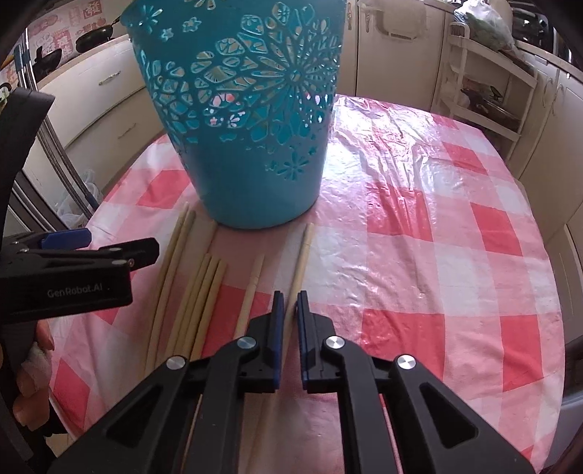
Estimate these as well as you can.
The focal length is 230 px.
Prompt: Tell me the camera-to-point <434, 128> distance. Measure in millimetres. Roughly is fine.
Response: 250 mm

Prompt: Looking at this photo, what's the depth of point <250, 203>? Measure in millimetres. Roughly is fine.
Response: 138 mm

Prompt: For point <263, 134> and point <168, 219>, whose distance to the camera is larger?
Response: point <168, 219>

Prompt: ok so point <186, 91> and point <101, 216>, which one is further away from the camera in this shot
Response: point <101, 216>

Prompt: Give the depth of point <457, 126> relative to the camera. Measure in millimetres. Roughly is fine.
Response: 260 mm

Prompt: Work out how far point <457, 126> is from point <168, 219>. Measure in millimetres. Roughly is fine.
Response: 414 mm

